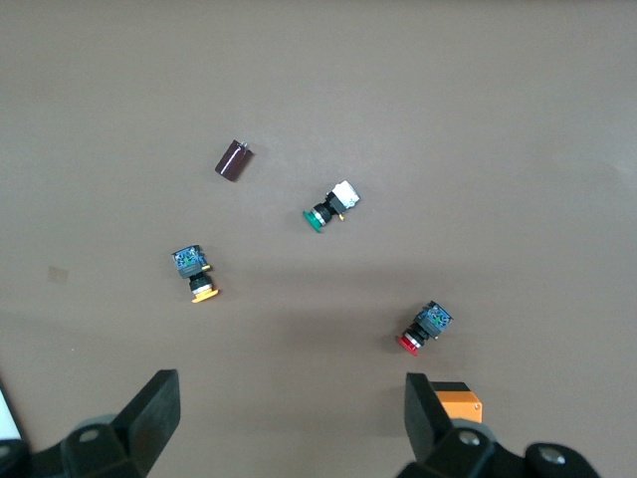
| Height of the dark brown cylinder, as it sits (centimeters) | 2.6 |
